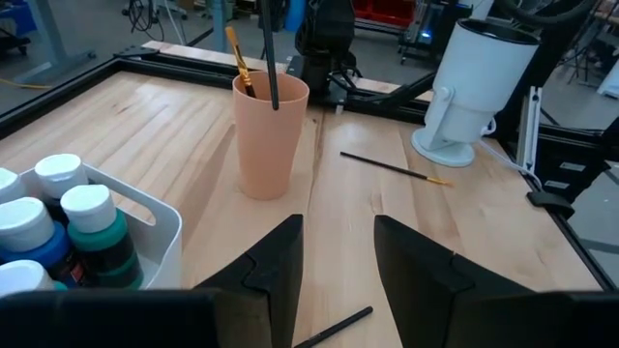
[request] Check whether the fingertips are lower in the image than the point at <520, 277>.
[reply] No.
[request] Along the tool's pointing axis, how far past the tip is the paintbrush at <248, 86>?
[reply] 22.4 cm.
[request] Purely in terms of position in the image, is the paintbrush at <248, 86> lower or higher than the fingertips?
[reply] Higher.
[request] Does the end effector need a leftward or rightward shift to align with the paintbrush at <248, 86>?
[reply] Left.
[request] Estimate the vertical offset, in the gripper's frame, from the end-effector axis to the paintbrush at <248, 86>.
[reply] Up 3.4 cm.
